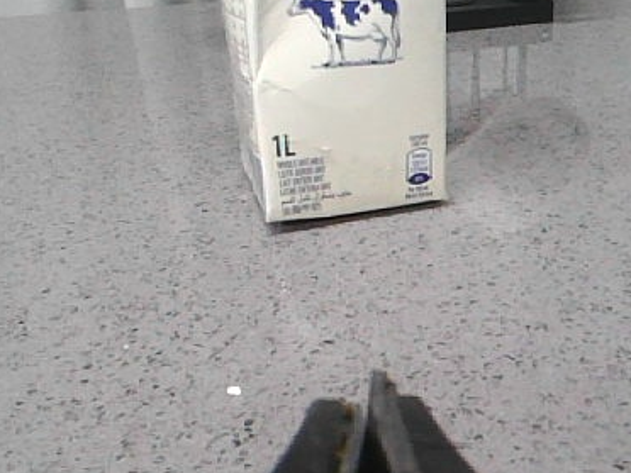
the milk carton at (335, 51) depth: 0.295 m.
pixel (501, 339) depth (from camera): 0.246 m.
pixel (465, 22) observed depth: 0.584 m.
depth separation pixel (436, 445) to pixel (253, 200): 0.254 m.
